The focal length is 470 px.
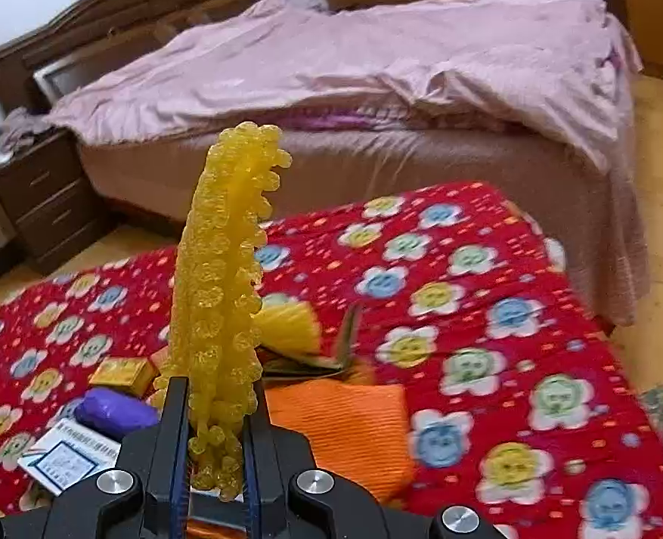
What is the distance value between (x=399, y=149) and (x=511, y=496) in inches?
30.27

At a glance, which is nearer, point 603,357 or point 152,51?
point 603,357

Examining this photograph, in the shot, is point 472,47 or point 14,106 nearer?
point 472,47

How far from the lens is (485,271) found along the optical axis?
0.34 m

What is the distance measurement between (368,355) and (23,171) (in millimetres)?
1783

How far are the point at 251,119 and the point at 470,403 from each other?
1029 mm

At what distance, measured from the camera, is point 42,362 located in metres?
0.35

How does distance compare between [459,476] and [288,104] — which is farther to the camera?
[288,104]

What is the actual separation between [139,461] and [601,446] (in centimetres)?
22.9

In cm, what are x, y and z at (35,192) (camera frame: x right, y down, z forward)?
(-116.7, -31.9, 158.7)

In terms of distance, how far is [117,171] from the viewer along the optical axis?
1.57 metres

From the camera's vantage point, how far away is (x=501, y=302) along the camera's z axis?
309mm

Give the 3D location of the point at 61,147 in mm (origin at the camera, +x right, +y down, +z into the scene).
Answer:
(-1069, -506, 1621)

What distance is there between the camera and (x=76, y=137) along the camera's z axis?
1.64m

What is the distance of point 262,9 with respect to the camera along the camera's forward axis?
2509 millimetres

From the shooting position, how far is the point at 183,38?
2061mm

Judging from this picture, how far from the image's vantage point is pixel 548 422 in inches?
8.96

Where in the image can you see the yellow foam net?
(221,282)
